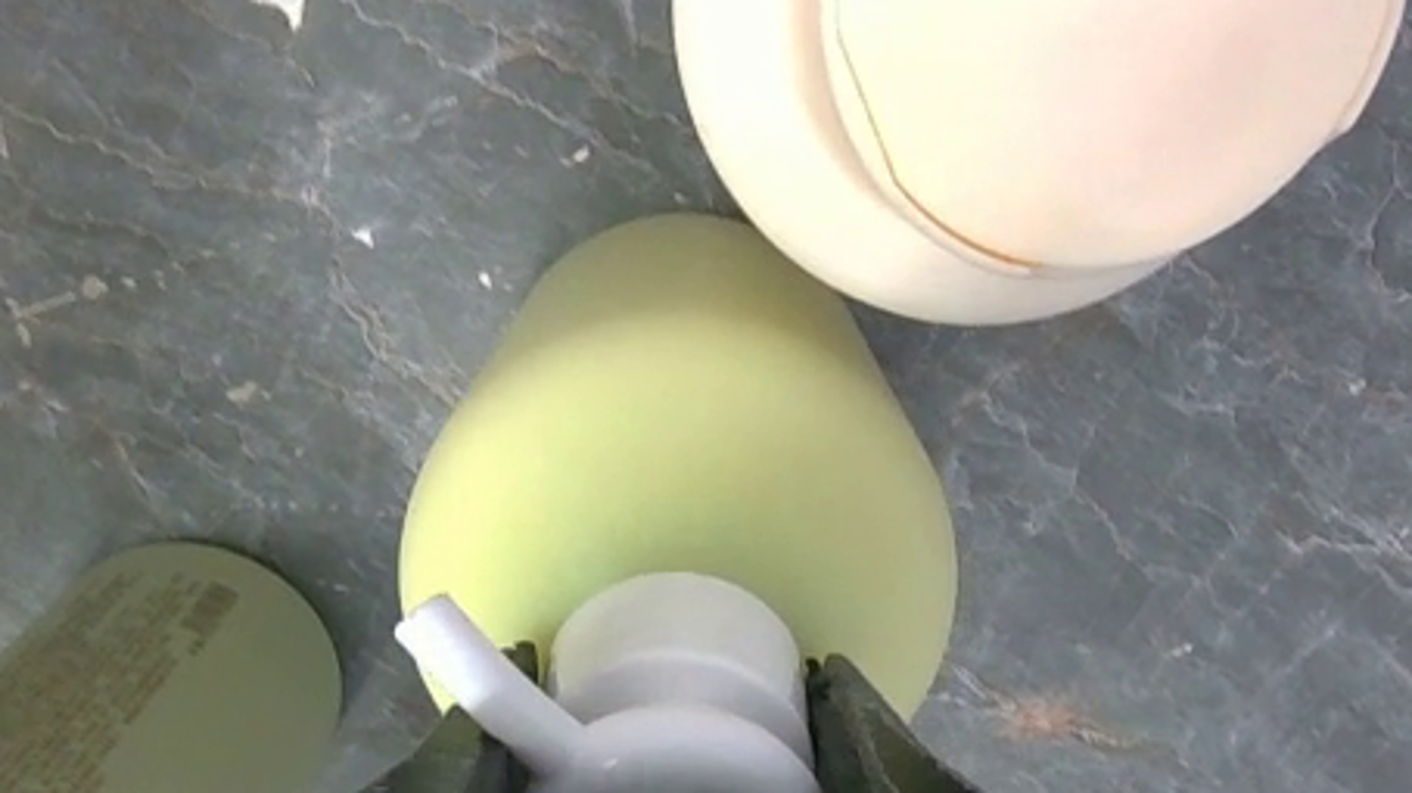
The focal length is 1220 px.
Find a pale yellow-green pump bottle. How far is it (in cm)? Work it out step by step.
Position in the image: (682, 408)
Edge pixels: (456, 411), (936, 483)
Size in the image = √((936 - 456)² + (483 - 411)²) = 485 px
Physical size ≈ 6.5 cm
Depth = focal length · physical size / size in the image = 1220 · 6.5 / 485 = 16.4 cm
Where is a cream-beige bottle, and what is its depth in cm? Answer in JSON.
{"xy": [138, 751], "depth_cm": 21.3}
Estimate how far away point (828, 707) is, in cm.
12.5
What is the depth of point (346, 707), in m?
0.30
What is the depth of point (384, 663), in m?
0.29
